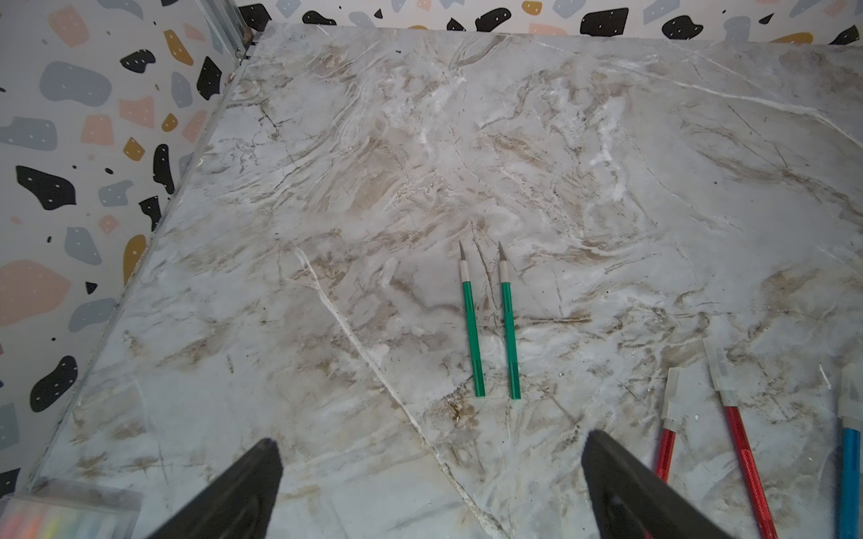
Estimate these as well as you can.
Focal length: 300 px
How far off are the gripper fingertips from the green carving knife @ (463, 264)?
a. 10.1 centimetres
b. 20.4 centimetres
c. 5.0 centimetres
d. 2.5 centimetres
b. 20.4 centimetres
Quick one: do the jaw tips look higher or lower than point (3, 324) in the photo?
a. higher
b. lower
b. lower
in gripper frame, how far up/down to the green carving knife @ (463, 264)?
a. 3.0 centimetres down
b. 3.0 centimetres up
a. 3.0 centimetres down
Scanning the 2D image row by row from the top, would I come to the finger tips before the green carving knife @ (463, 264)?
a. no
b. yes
a. no
